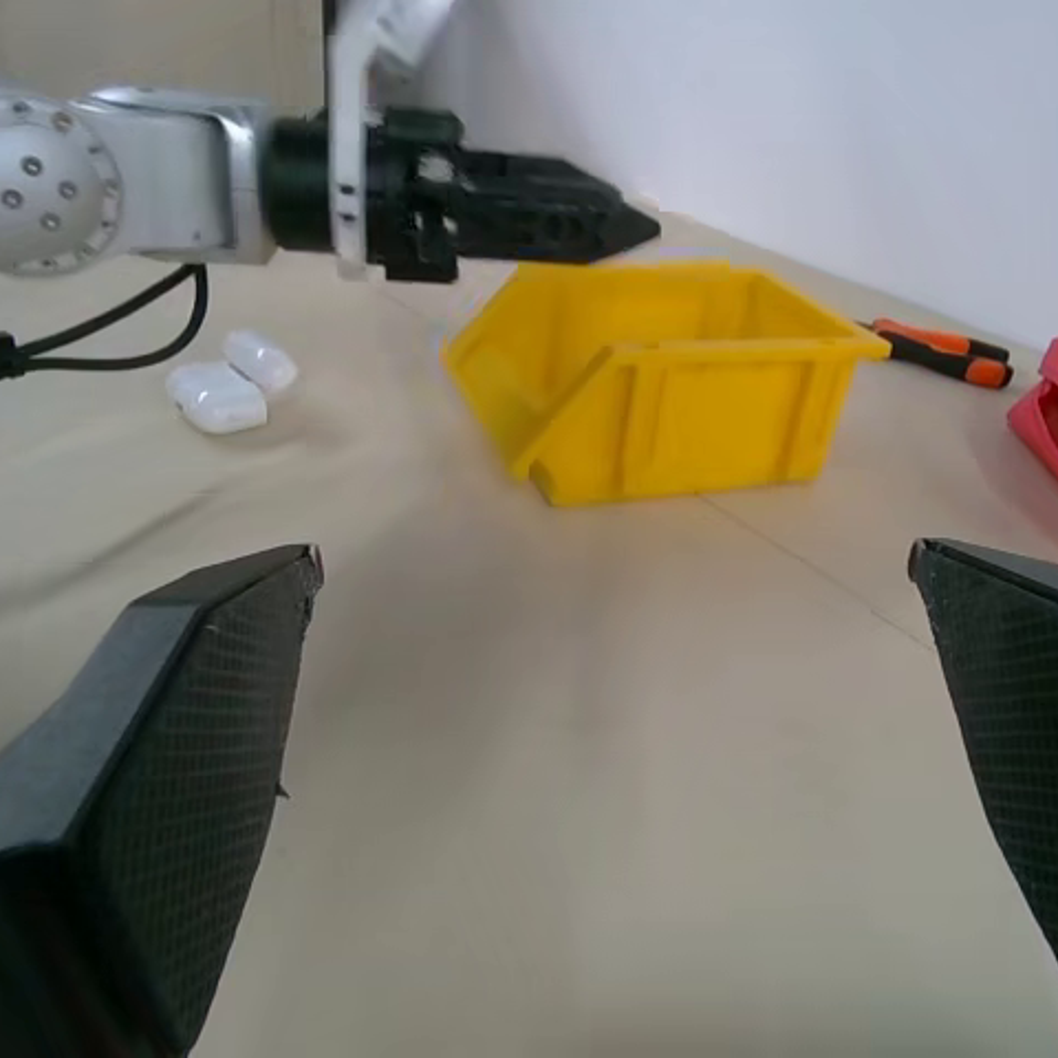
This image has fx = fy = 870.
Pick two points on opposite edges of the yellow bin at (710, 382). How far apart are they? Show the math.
Physical size ≈ 20.3 cm
Endpoints: (462, 386), (850, 380)
Size in the image = √((850 - 462)² + (386 - 380)²) = 388 px
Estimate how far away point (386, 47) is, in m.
0.290
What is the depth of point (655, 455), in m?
0.420
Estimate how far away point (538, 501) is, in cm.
42.2
